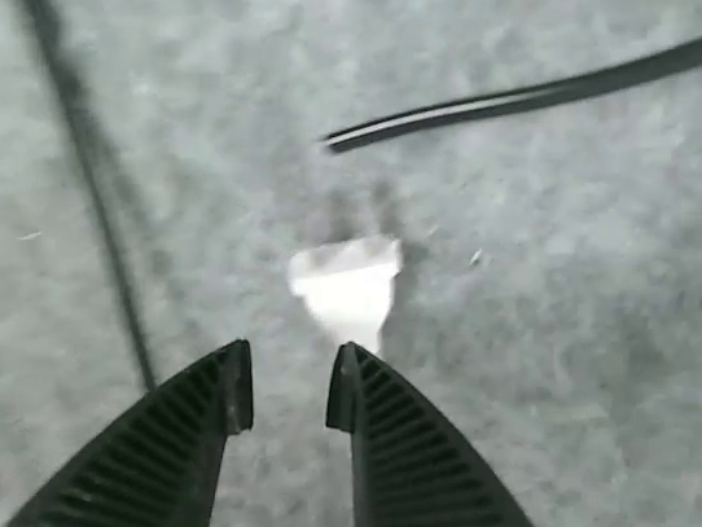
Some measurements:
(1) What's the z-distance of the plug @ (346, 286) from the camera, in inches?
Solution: 6 inches
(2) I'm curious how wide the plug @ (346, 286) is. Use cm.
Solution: 3 centimetres
